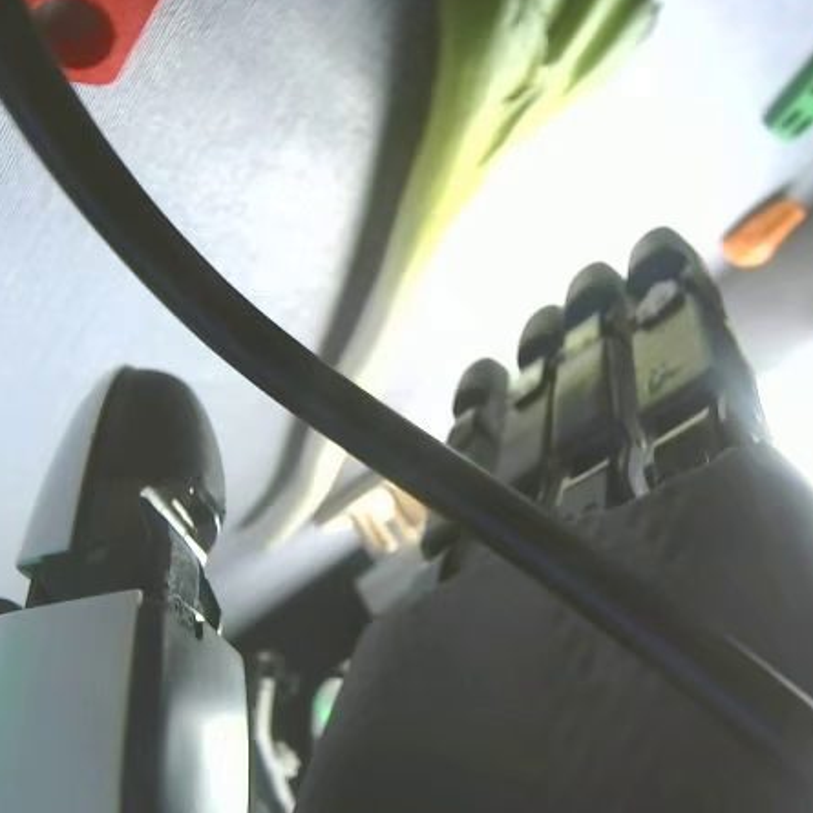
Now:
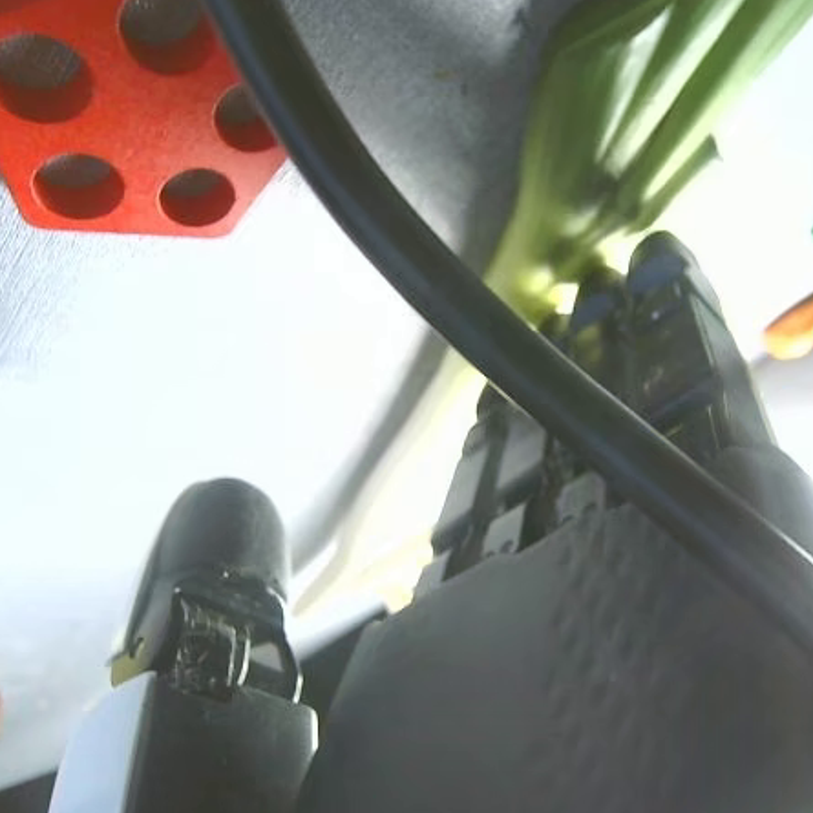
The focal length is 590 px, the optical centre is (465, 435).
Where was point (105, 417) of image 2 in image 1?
[20, 313]
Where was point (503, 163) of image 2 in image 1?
[418, 9]
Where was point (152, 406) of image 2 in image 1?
[71, 302]
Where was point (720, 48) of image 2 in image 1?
out of view
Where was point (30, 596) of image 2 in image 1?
out of view
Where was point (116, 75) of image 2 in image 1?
out of view
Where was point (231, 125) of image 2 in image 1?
out of view
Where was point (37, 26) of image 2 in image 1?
out of view
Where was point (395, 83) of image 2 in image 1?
out of view
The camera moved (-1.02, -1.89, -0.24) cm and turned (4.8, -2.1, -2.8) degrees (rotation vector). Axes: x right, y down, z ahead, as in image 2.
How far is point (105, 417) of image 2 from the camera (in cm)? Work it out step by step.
Match in image 1: (20, 313)
Lens distortion: small
With the camera's turn undone = (20, 313) rotated by (-4.8, 2.1, 2.8) degrees = (64, 346)
Shift in y = 346 − 417 = -71 px
Pixels from centre = 346 − 435 = -89 px
Depth = (focal length × move down − pixels from centre × move ahead) / shift = (590 × (-1.89) − (-89) × (-0.24)) / (-71) = (-1115.1 − 21.36) / (-71) = -1136.46 / (-71) = 16.0 cm
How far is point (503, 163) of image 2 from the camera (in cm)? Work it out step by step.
Match in image 1: (418, 9)
Lens distortion: small
With the camera's turn undone = (418, 9) rotated by (-4.8, 2.1, 2.8) degrees = (460, 79)
Shift in y = 79 − 163 = -84 px
Pixels from centre = 79 − 435 = -356 px
Depth = (focal length × move down − pixels from centre × move ahead) / shift = (590 × (-1.89) − (-356) × (-0.24)) / (-84) = (-1115.1 − 85.44) / (-84) = -1200.54 / (-84) = 14.3 cm
